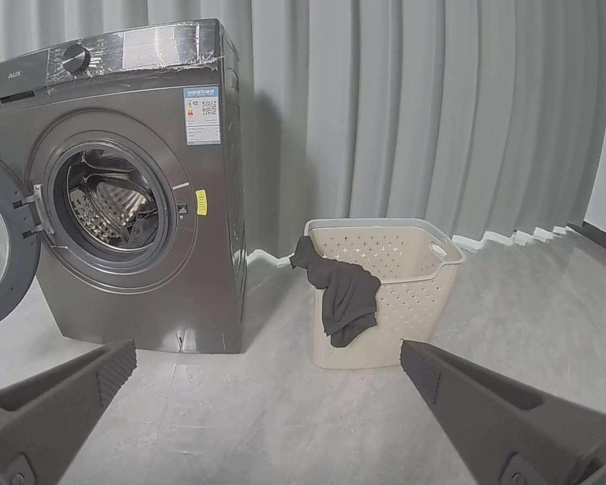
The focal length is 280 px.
the surface at (379, 380) camera depth:
75.6 cm
the surface at (511, 203) → the surface at (505, 224) length:
12.9 cm
more distant: the surface at (281, 282) or the surface at (511, 203):
The surface at (511, 203)
the surface at (401, 96) to the surface at (379, 380) dist:
105.5 cm
lens-to-surface at (505, 224) distance:
145.2 cm
